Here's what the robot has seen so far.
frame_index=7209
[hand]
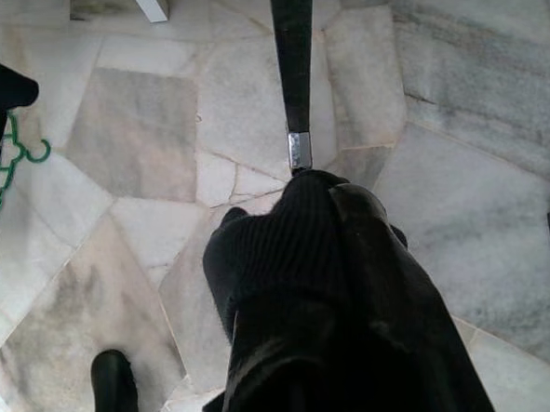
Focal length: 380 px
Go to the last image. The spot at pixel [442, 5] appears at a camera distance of 705 mm.
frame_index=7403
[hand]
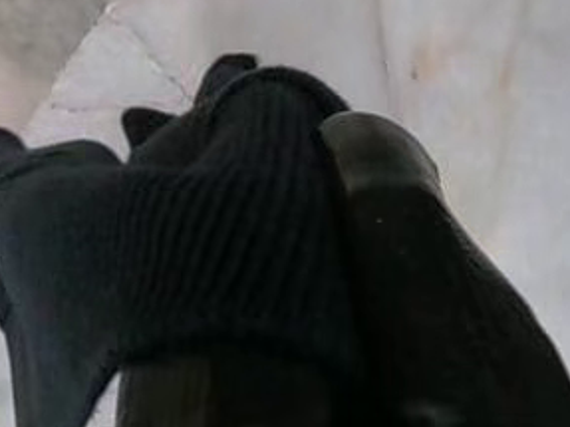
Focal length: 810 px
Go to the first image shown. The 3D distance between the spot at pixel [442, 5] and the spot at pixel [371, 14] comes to 132 mm.
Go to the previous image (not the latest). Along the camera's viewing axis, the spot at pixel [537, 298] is 614 mm out.
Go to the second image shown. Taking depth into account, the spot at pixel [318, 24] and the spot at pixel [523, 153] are 203 mm apart.
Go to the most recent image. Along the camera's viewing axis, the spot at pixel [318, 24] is 681 mm out.
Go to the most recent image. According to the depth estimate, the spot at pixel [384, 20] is 688 mm from the camera.
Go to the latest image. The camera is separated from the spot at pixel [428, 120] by 691 mm.
